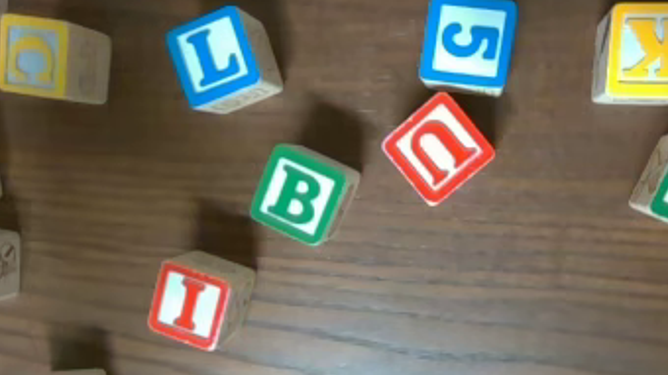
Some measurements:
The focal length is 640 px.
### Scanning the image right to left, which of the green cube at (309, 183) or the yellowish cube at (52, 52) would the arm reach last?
the yellowish cube

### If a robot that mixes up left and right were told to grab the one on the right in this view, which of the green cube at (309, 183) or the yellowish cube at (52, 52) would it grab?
the yellowish cube

